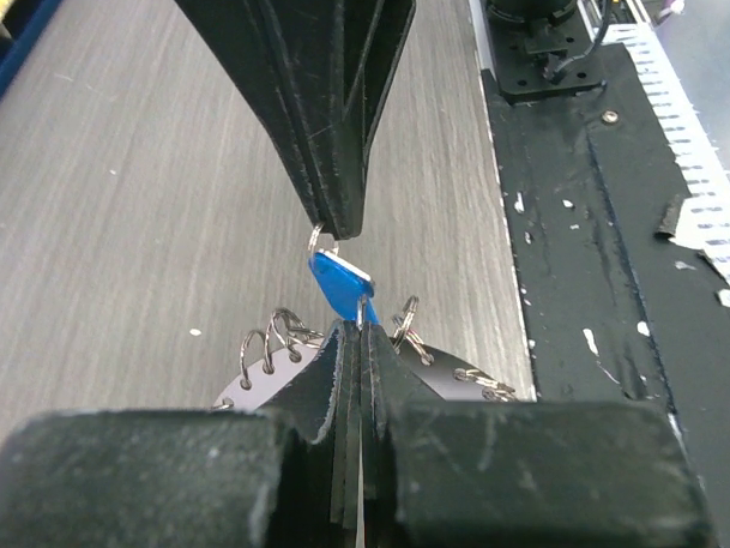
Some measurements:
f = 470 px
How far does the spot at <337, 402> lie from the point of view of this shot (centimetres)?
8.3 centimetres

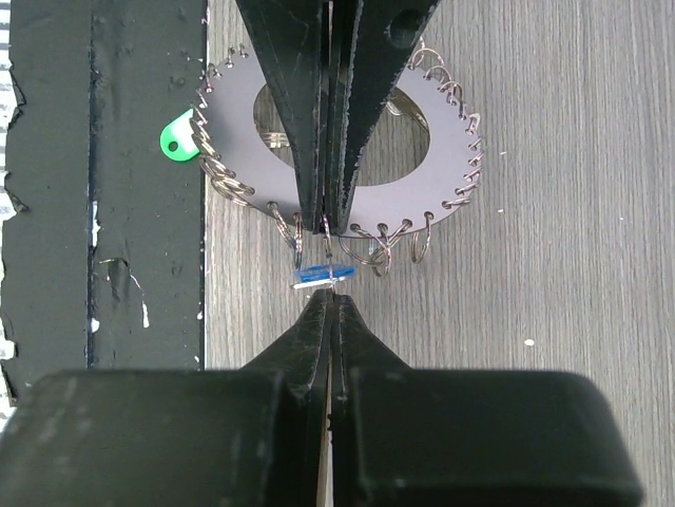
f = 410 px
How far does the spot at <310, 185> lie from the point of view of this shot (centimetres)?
12.7 centimetres

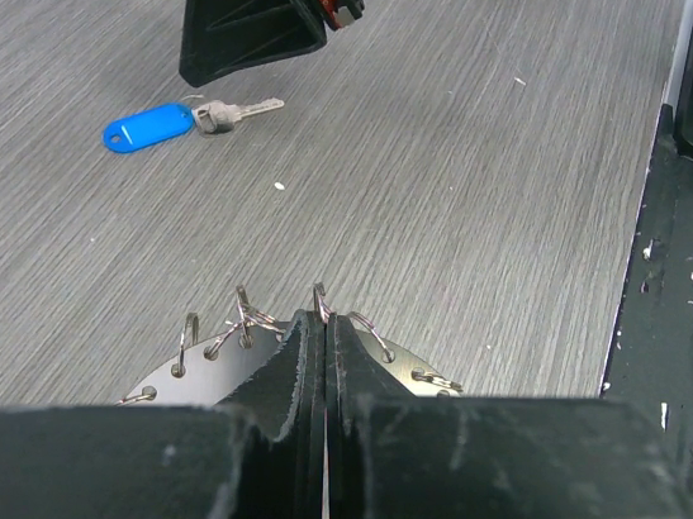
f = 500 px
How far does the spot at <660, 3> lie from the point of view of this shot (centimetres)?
40.8 centimetres

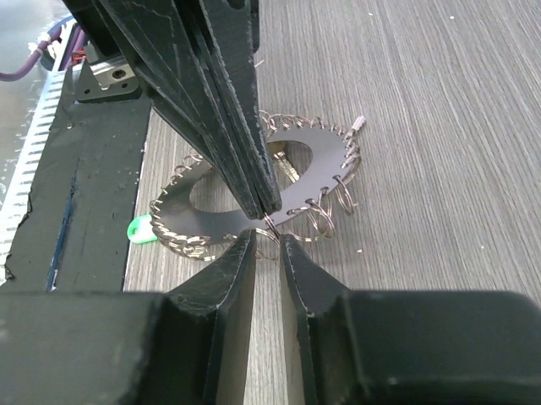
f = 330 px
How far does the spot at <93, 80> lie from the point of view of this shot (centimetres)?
33.2 centimetres

